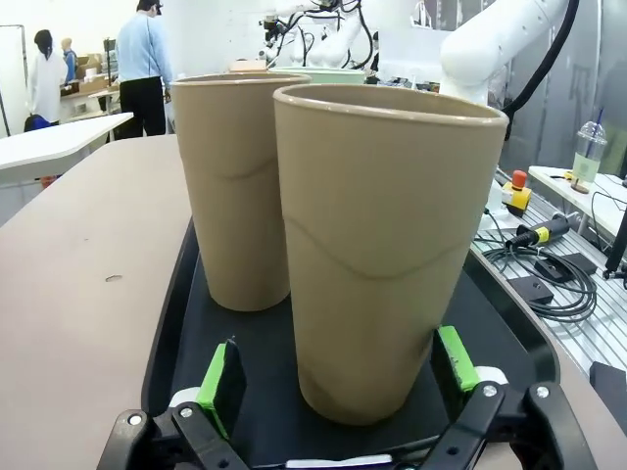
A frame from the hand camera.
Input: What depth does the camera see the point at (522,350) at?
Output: 216 mm
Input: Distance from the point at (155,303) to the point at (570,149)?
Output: 3437 mm
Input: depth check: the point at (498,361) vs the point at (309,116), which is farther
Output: The point at (498,361)
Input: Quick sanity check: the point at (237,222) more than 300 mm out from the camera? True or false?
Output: False
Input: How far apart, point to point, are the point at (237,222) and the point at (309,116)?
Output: 124 mm
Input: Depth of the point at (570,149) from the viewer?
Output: 2516 mm
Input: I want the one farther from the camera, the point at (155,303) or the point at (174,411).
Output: The point at (155,303)
